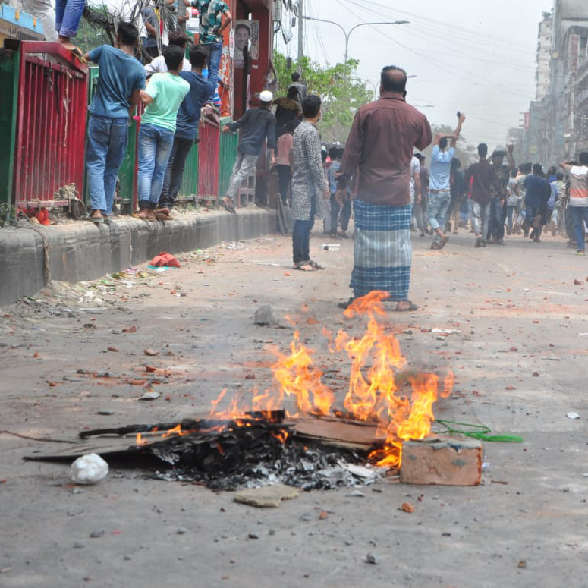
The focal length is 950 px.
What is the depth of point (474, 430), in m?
3.93
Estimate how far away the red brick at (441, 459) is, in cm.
327.0
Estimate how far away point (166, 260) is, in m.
10.29
